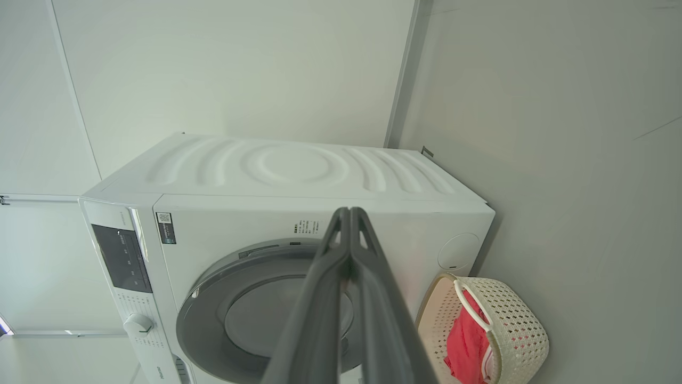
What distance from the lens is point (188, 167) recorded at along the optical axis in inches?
23.11

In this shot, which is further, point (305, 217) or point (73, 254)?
point (73, 254)

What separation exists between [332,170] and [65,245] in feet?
3.82

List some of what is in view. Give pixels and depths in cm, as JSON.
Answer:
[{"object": "washing machine", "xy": [299, 170], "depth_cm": 65.8}, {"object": "cream basket", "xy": [511, 326], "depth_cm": 42.9}, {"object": "red clothes", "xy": [465, 342], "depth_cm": 52.4}]

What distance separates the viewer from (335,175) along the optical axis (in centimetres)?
66.0

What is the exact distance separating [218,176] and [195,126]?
1.771 feet

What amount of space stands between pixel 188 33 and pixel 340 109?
54.8 cm

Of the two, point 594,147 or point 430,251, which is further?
point 430,251

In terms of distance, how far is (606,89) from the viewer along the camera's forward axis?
36.3 cm

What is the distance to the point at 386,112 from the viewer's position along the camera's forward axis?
3.381 feet

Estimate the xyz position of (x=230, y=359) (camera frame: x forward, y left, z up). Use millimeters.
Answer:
(618, 255, -347)

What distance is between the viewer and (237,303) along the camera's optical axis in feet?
1.85

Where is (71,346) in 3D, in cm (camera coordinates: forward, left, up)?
(121.2, 130.1, -65.1)

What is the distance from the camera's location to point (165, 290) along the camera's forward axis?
52.7 cm

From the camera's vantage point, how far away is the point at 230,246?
50.7 cm

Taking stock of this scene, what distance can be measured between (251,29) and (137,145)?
23.69 inches

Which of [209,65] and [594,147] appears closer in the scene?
[594,147]

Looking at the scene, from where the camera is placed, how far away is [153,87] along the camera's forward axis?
871 mm
